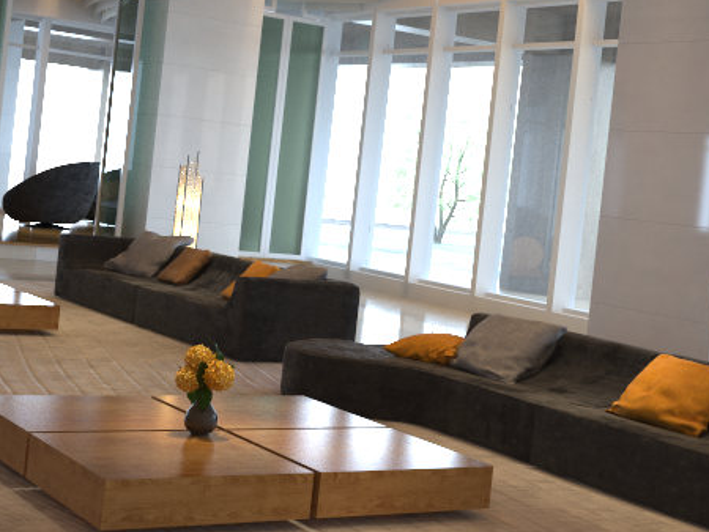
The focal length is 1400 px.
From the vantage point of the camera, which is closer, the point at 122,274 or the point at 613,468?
the point at 613,468

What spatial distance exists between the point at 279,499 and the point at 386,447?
2.58 ft

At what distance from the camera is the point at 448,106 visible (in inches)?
649

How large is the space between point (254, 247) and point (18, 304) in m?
8.66

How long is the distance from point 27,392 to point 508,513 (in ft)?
9.94

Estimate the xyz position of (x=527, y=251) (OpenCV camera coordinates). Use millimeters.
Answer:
(1865, -160, 15025)

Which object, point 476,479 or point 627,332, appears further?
point 627,332

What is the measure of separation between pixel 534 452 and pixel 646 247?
3.18 metres

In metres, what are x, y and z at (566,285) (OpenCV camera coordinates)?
(2.19, 0.21, 14.31)

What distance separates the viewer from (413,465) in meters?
5.48

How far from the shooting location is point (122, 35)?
58.5 ft

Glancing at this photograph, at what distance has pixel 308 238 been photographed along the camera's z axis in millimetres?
19002

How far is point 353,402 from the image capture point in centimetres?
774

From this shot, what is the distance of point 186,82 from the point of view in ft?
56.6

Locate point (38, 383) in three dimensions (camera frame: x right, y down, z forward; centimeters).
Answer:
(-173, 64, 798)

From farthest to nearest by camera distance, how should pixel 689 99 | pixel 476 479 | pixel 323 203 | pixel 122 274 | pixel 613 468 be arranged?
pixel 323 203 > pixel 122 274 > pixel 689 99 > pixel 613 468 > pixel 476 479

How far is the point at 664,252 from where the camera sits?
9368mm

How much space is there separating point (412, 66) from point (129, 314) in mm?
7088

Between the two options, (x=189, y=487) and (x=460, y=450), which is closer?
(x=189, y=487)

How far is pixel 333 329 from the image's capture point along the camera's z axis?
389 inches

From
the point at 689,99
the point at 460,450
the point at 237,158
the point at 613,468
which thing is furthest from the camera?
the point at 237,158

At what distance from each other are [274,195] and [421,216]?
2.68 meters

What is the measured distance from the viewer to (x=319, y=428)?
612cm
